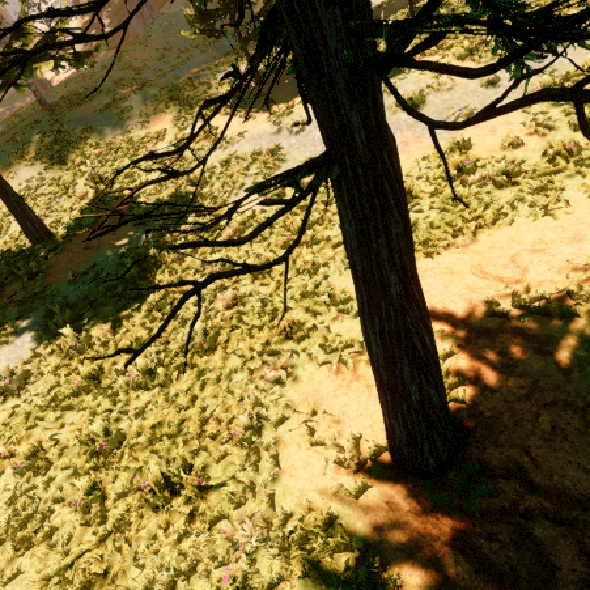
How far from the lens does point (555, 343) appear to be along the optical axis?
5799mm

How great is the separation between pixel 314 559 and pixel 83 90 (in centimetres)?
2492

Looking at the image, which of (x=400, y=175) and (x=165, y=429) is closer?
(x=400, y=175)

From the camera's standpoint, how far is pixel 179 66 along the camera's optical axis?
74.4 ft

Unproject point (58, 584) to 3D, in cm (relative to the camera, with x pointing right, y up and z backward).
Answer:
(-272, -328, -498)

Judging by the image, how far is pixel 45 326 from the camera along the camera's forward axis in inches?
369

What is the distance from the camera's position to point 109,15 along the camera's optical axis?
38.6 m

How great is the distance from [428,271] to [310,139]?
6.78 m

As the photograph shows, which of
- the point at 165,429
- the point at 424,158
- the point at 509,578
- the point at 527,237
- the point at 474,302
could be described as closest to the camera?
the point at 509,578

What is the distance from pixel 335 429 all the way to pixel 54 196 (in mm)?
15023

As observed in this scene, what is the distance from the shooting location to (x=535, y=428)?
16.8 feet

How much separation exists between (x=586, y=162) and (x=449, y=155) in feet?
9.43

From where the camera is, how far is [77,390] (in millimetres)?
7477

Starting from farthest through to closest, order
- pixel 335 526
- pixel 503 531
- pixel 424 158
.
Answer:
1. pixel 424 158
2. pixel 335 526
3. pixel 503 531

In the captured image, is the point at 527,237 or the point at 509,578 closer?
the point at 509,578

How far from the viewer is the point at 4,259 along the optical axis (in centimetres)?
1285

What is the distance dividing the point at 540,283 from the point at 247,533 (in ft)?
17.8

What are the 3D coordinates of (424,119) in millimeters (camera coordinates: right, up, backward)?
(557, 764, -1774)

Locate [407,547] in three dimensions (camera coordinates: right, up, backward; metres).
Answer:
(1.11, -2.50, -4.48)

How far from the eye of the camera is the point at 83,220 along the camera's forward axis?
43.5ft

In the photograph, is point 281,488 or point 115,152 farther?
point 115,152

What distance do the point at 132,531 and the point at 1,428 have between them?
12.2ft

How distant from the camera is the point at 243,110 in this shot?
14.8 m
